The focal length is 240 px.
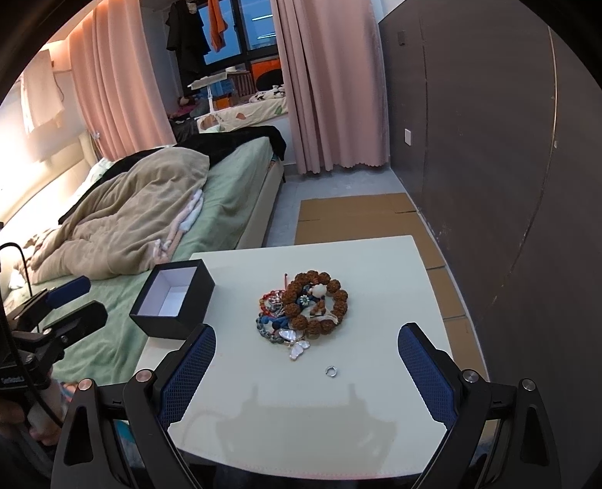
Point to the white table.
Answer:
(379, 273)

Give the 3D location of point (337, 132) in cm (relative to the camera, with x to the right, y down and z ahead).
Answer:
(25.6, -80.2, 154.6)

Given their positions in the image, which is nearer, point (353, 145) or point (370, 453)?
point (370, 453)

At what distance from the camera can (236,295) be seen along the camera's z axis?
36.1 cm

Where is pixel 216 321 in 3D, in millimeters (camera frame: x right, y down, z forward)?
(-128, 114, 325)

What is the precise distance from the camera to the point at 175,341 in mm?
301

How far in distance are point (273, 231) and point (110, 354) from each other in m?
1.054

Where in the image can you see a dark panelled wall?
(495,149)

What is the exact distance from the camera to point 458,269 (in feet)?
2.541

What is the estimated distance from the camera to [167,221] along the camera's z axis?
1.878ft

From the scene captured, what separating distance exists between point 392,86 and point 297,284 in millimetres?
1566

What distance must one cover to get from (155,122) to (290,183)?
1.272 meters

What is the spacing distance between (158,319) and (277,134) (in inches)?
51.96

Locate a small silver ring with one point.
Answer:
(332, 371)

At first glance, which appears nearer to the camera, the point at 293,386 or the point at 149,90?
the point at 293,386

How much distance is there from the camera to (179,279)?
38.1 centimetres

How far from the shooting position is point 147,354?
28.4cm

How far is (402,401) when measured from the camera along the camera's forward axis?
7.62 inches

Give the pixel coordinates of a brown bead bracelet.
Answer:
(316,304)

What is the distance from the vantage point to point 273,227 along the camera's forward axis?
4.332 feet

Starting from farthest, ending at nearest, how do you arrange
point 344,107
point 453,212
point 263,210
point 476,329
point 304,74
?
point 344,107 → point 304,74 → point 263,210 → point 453,212 → point 476,329
